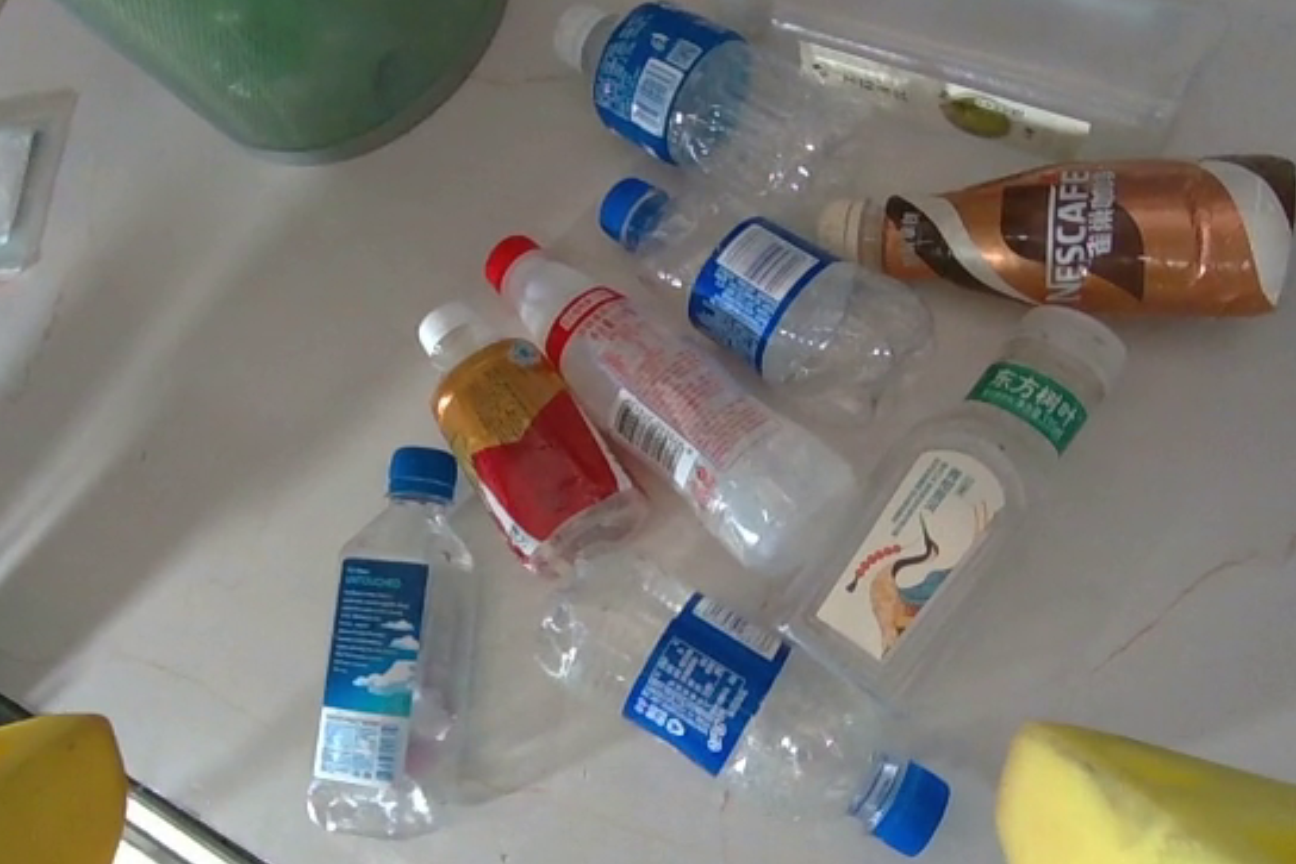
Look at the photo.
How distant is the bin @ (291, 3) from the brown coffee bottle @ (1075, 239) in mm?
339 millimeters
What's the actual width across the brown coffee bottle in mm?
50 millimeters
